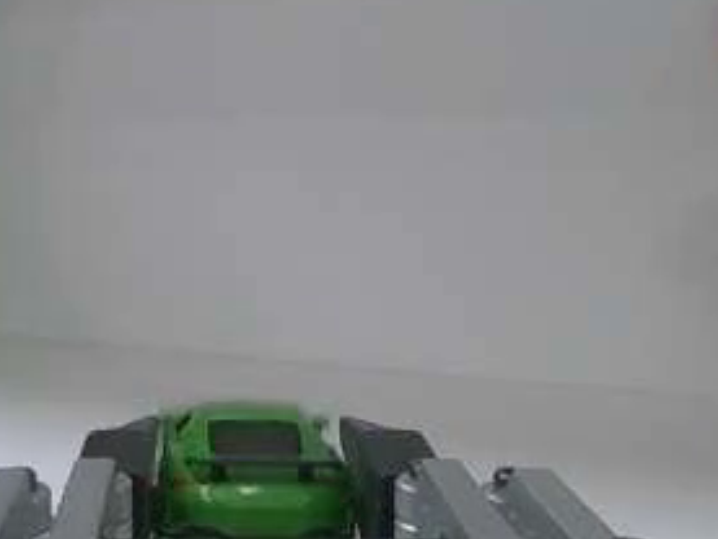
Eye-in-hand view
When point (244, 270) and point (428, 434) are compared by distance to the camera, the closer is point (428, 434).
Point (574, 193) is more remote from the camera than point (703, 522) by 10.6 cm.
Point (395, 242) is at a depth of 39.0 cm.
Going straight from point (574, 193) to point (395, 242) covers 6.7 cm.
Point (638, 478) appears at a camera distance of 28.6 cm.
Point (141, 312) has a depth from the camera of 43.7 cm.
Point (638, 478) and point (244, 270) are 18.5 cm apart.
